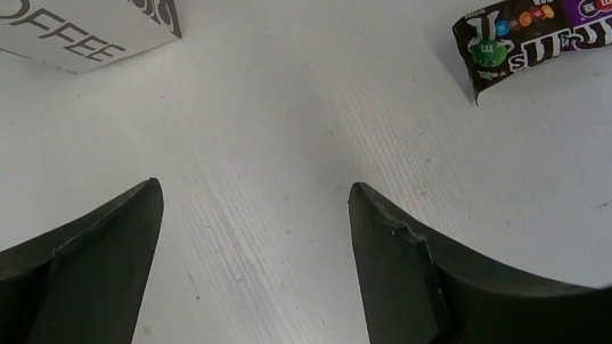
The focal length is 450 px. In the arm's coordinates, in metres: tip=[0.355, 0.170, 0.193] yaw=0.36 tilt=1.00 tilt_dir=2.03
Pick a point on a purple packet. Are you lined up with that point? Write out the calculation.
Purple packet: pixel (581, 11)
Going straight down, the gripper lands at: (303, 193)
Offset right in the picture ≈ 0.175 m
Offset up in the picture ≈ 0.110 m
Picture right, in the arm's axes = (cos(yaw), sin(yaw)) = (cos(0.36), sin(0.36)) = (0.936, 0.352)
Picture up, in the arm's axes = (-sin(yaw), cos(yaw)) = (-0.352, 0.936)
Move = offset right × picture right + offset up × picture up = 0.175 × (0.936, 0.352) + 0.110 × (-0.352, 0.936) = (0.125, 0.165) m
Target = tip + move = (0.355, 0.170) + (0.125, 0.165) = (0.480, 0.335) m
Length of the move = √(0.125² + 0.165²) = 0.207 m
Lined up (within 0.02 m)? 0.207 ≥ 0.02, so no
